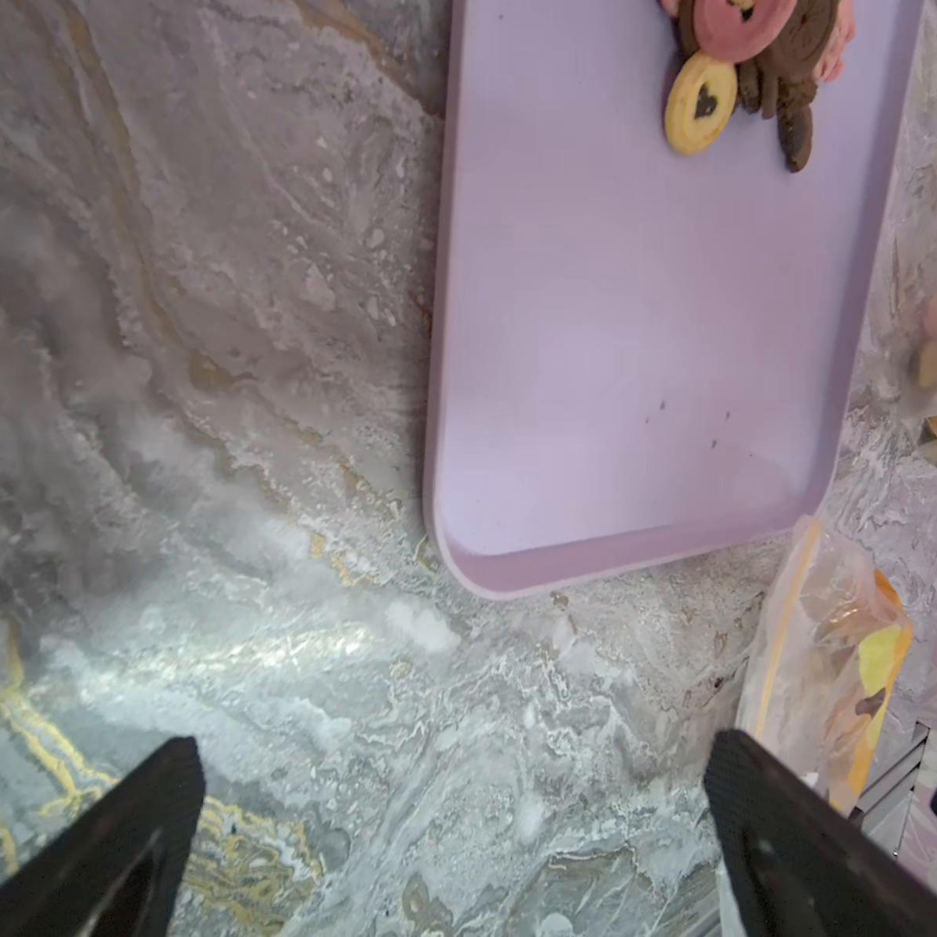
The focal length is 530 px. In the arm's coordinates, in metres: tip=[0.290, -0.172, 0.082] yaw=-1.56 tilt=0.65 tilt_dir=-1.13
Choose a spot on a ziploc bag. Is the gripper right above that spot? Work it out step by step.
Ziploc bag: pixel (831, 646)
Going straight down, the gripper lands at: (319, 604)
Offset right in the picture ≈ 0.235 m
Offset up in the picture ≈ -0.069 m
Picture right, in the arm's axes = (cos(yaw), sin(yaw)) = (cos(-1.56), sin(-1.56)) = (0.011, -1.000)
Picture up, in the arm's axes = (-sin(yaw), cos(yaw)) = (1.000, 0.011)
Move = offset right · picture right + offset up · picture up = 0.235 · (0.011, -1.000) + (-0.069) · (1.000, 0.011) = (-0.066, -0.236) m
Target = tip + move = (0.290, -0.172) + (-0.066, -0.236) = (0.224, -0.408) m
Length of the move = √((-0.066)² + (-0.236)²) = 0.245 m
Lined up (within 0.02 m)? 0.245 ≥ 0.02, so no
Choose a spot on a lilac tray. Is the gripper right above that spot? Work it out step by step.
Lilac tray: pixel (653, 284)
Going straight down, the gripper lands at: (319, 604)
Offset right in the picture ≈ 0.136 m
Offset up in the picture ≈ 0.089 m
Picture right, in the arm's axes = (cos(yaw), sin(yaw)) = (cos(-1.56), sin(-1.56)) = (0.011, -1.000)
Picture up, in the arm's axes = (-sin(yaw), cos(yaw)) = (1.000, 0.011)
Move = offset right · picture right + offset up · picture up = 0.136 · (0.011, -1.000) + 0.089 · (1.000, 0.011) = (0.090, -0.135) m
Target = tip + move = (0.290, -0.172) + (0.090, -0.135) = (0.380, -0.307) m
Length of the move = √(0.090² + (-0.135)²) = 0.162 m
Lined up (within 0.02 m)? 0.162 ≥ 0.02, so no
